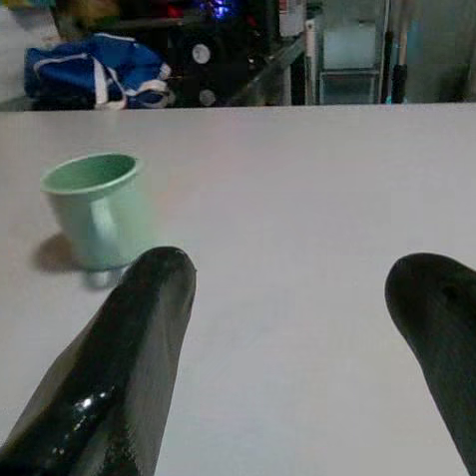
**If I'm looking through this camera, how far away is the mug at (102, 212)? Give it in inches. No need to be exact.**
12 in.

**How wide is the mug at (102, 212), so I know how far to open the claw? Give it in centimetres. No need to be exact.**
About 7 cm.

